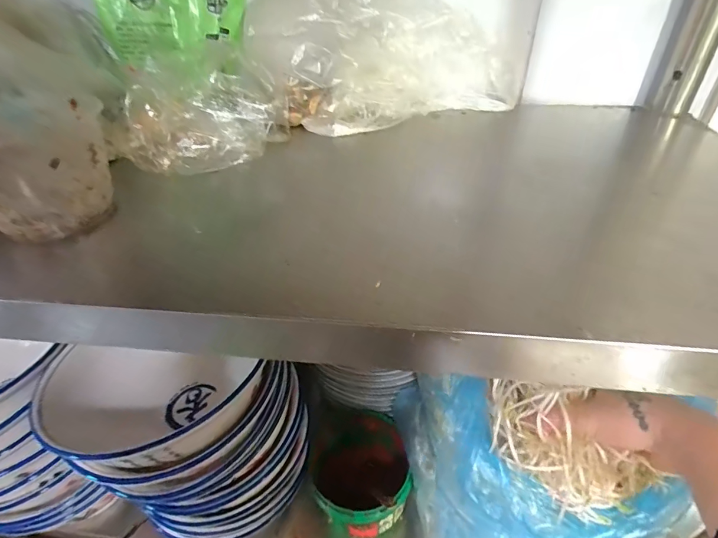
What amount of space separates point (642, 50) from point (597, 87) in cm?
5.4

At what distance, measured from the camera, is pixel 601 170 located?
0.53m

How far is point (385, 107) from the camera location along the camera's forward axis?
0.48 meters

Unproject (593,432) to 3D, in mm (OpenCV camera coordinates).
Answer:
(191, 133, 330)

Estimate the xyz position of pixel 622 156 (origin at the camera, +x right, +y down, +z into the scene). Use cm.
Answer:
(33.3, -14.3, 51.4)

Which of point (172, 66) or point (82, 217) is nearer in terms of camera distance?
point (82, 217)

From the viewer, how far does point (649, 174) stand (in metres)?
0.51

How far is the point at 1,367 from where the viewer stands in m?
0.51

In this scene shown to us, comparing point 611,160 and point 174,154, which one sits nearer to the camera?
point 174,154

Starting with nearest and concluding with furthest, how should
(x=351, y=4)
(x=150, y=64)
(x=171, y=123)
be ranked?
(x=150, y=64), (x=171, y=123), (x=351, y=4)

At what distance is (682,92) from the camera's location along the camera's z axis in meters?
0.45

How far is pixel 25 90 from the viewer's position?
1.070 ft

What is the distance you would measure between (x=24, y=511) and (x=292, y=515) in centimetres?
30.4

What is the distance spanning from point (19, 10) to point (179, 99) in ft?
0.44

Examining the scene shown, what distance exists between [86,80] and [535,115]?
1.658 ft

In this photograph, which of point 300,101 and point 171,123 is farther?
point 300,101

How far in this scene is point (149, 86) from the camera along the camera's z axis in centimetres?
35.1

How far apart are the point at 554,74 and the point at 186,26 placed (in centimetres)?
44.6

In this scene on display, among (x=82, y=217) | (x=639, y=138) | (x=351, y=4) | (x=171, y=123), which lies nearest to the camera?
(x=82, y=217)

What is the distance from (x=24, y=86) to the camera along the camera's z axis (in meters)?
0.33

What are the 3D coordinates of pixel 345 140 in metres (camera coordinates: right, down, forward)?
(-0.015, -0.144, 0.456)

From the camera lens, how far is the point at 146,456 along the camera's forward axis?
1.028ft

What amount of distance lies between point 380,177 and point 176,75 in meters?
0.24
